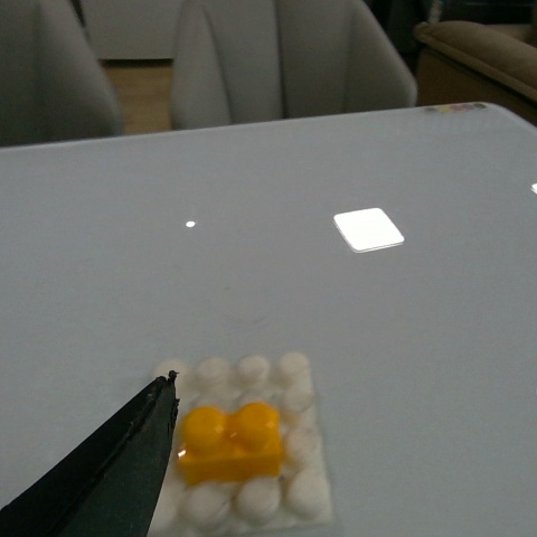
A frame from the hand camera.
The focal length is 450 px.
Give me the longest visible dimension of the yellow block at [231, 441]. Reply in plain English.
I'd guess 2.3 in.
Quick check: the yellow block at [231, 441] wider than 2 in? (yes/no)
No
